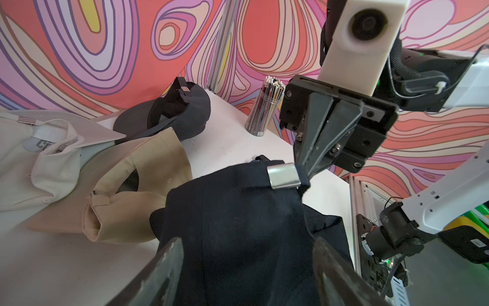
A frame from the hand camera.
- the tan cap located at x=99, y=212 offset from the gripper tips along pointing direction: 3 inches
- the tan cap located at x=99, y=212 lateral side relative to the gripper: left
